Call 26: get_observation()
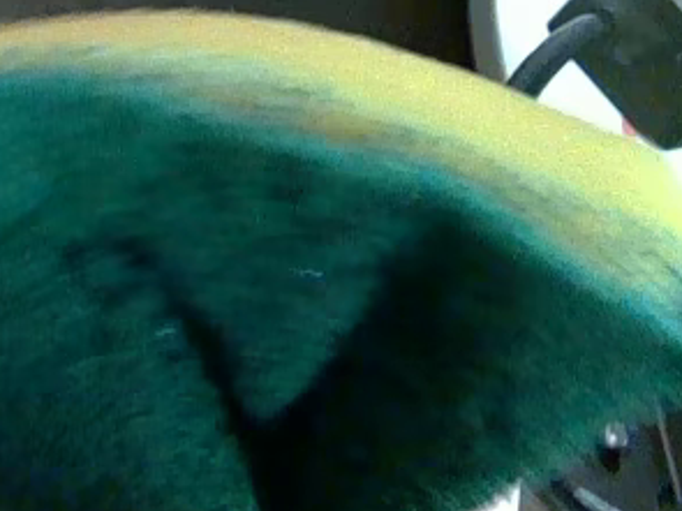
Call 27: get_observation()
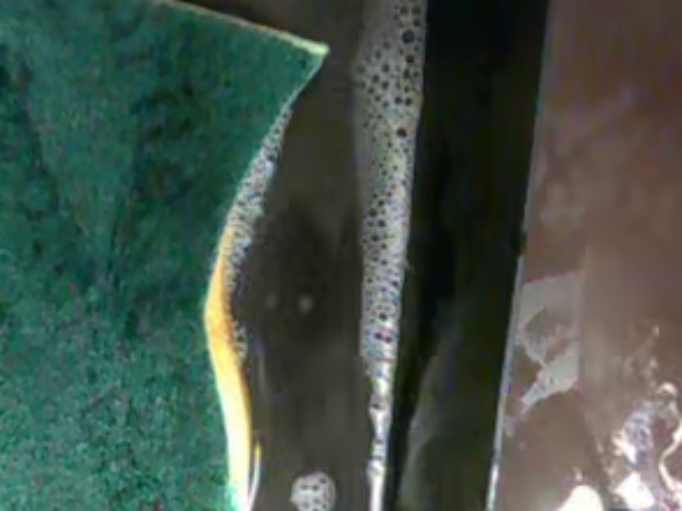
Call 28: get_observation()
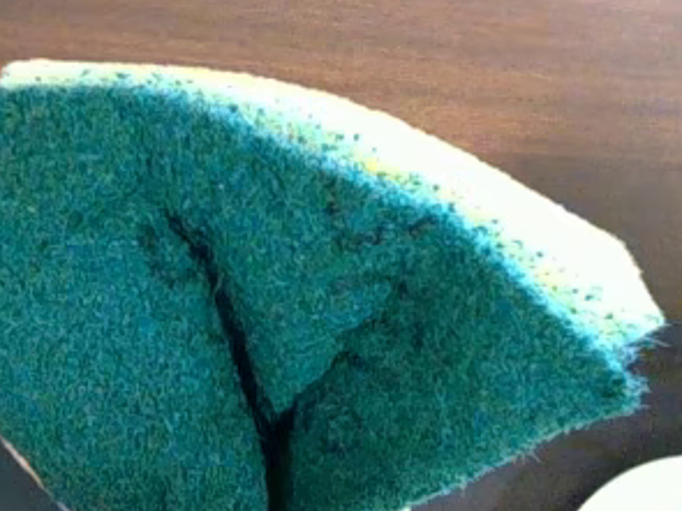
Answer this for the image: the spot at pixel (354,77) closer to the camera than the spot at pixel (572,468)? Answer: No
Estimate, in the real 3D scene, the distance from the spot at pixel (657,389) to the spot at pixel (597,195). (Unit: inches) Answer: 4.5 in
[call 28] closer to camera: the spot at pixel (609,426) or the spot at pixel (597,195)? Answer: The spot at pixel (609,426)
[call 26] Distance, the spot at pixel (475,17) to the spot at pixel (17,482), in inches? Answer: 8.4 in
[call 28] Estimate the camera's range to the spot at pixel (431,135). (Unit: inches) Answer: 16.9 in
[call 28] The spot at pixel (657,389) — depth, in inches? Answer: 15.3 in
